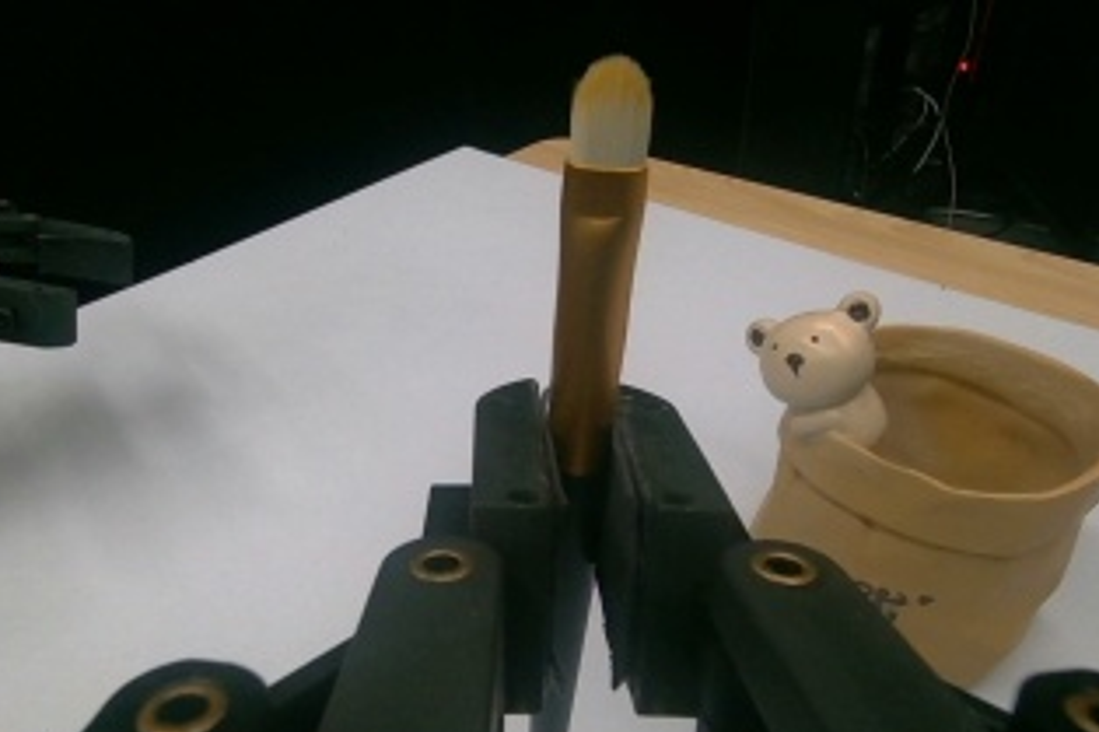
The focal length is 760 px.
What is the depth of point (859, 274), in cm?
39.5
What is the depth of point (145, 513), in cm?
33.0
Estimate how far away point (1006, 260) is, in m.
0.422
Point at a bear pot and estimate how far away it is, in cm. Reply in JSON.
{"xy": [967, 509], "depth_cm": 17.3}
